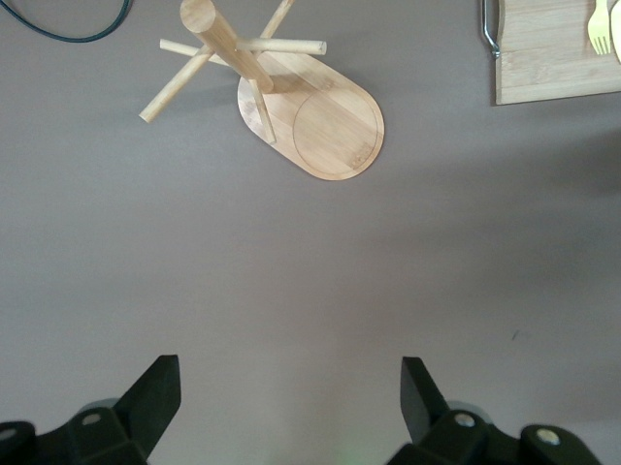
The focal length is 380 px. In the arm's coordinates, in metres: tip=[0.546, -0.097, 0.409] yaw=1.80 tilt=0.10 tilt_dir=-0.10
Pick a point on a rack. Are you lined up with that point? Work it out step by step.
Rack: at (310, 121)
Going straight down, the gripper lands at: (315, 228)
Offset right in the picture ≈ -0.004 m
Offset up in the picture ≈ 0.156 m
Picture right, in the arm's axes = (cos(yaw), sin(yaw)) = (cos(1.80), sin(1.80)) = (-0.227, 0.974)
Picture up, in the arm's axes = (-sin(yaw), cos(yaw)) = (-0.974, -0.227)
Move = offset right × picture right + offset up × picture up = -0.004 × (-0.227, 0.974) + 0.156 × (-0.974, -0.227) = (-0.151, -0.039) m
New position = tip + move = (0.546, -0.097) + (-0.151, -0.039) = (0.395, -0.136) m
Length of the move = √((-0.151)² + (-0.039)²) = 0.156 m
Lined up (within 0.02 m)? 0.156 ≥ 0.02, so no
